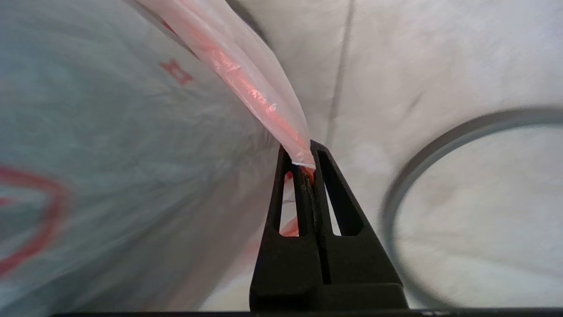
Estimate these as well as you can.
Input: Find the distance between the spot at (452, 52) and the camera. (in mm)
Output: About 231 millimeters from the camera.
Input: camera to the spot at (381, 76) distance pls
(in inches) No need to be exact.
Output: The camera is 10 inches from the spot at (381, 76).
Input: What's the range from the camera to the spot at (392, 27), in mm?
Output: 236 millimeters from the camera.
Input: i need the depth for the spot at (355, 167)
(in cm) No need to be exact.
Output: It's about 30 centimeters away.
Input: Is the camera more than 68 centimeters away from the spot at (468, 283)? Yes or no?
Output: No
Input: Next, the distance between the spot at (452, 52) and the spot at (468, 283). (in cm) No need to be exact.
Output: approx 25 centimeters
